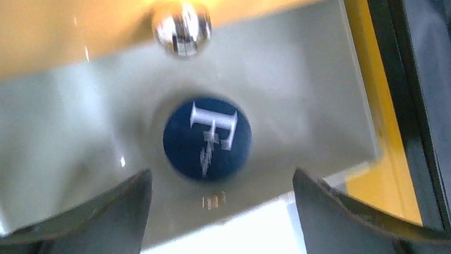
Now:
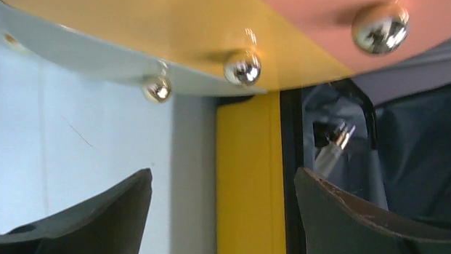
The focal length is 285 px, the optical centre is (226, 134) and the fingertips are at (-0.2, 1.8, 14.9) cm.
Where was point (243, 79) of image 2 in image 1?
[183, 46]
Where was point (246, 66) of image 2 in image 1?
[177, 24]
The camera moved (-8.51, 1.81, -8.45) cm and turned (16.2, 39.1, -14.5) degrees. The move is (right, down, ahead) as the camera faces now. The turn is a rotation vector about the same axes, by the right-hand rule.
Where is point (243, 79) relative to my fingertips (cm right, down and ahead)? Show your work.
Match in image 1: (183, 46)
Lens distortion: small
With the camera's turn undone = (183, 46) rotated by (-16.2, -39.1, 14.5) degrees = (-45, 73)
Disparity in x = -45 - 243 = -288 px
Pixels from centre = -45 - 226 = -271 px
Depth = (focal length · move right - pixels from centre · move ahead) / disparity = (285 · (-8.51) - (-271) · (-8.45)) / (-288) = (-2425.35 - 2289.95) / (-288) = -4715.3 / (-288) = 16.4 cm
Right of the camera = (x - centre x) · depth / focal length = (243 - 226) · 16.4 / 285 = 1.0 cm
Down from the camera = (y - centre y) · depth / focal length = (79 - 134) · 16.4 / 285 = -3.2 cm
From the fingertips = (right, down, depth) - fingertips = (1.0, -3.2, 16.4) - (-0.2, 1.8, 14.9) = (1.2, -5.0, 1.5) cm
Between the fingers? no
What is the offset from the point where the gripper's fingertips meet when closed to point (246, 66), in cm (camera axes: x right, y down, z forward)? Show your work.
Match in image 1: (177, 24)
Lens distortion: small
With the camera's turn undone = (177, 24) rotated by (-16.2, -39.1, 14.5) degrees = (-42, 45)
Disparity in x = -42 - 246 = -288 px
Pixels from centre = -42 - 226 = -268 px
Depth = (focal length · move right - pixels from centre · move ahead) / disparity = (285 · (-8.51) - (-268) · (-8.45)) / (-288) = (-2425.35 - 2264.6) / (-288) = -4689.95 / (-288) = 16.3 cm
Right of the camera = (x - centre x) · depth / focal length = (246 - 226) · 16.3 / 285 = 1.1 cm
Down from the camera = (y - centre y) · depth / focal length = (66 - 134) · 16.3 / 285 = -3.9 cm
From the fingertips = (right, down, depth) - fingertips = (1.1, -3.9, 16.3) - (-0.2, 1.8, 14.9) = (1.3, -5.7, 1.4) cm
Between the fingers? no
